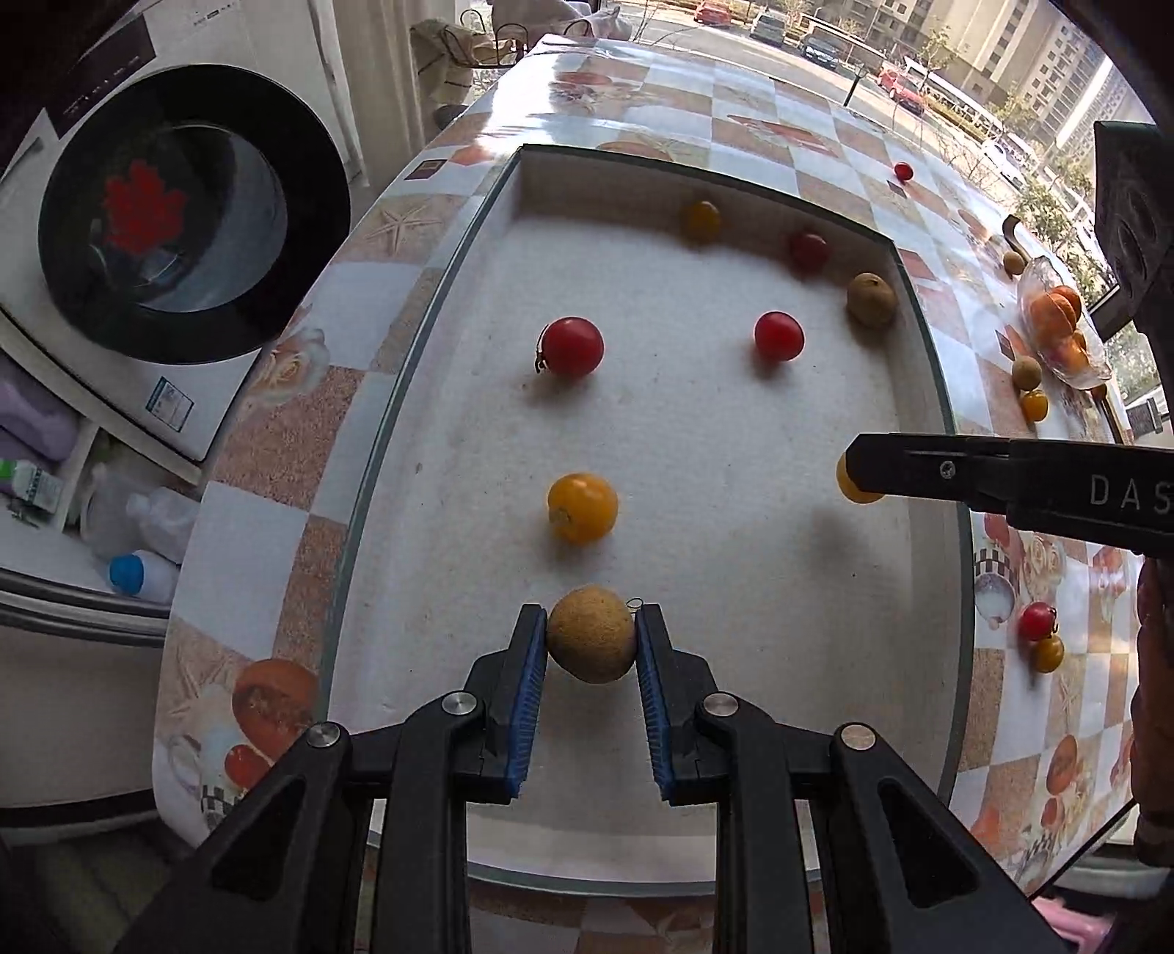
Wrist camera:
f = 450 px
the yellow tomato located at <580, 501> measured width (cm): 2.1
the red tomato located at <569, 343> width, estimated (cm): 2.3
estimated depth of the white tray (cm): 14.9
